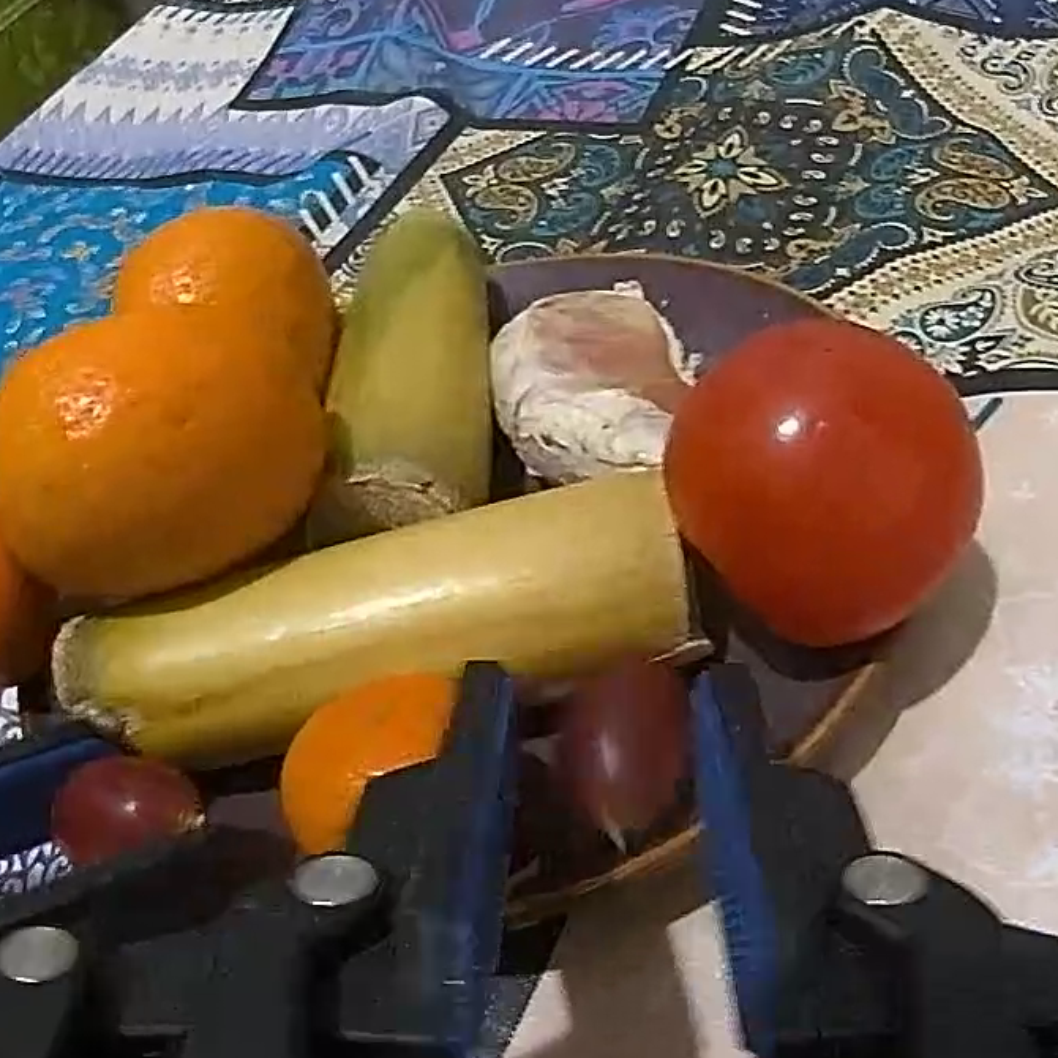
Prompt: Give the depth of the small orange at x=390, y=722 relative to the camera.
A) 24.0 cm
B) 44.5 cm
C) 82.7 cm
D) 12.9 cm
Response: D)

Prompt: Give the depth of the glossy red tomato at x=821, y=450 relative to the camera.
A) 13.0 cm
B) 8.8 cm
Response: A)

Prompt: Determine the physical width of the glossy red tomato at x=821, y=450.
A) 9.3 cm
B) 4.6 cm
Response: B)

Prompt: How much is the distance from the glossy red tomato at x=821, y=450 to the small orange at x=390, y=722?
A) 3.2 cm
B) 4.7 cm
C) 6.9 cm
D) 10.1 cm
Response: C)

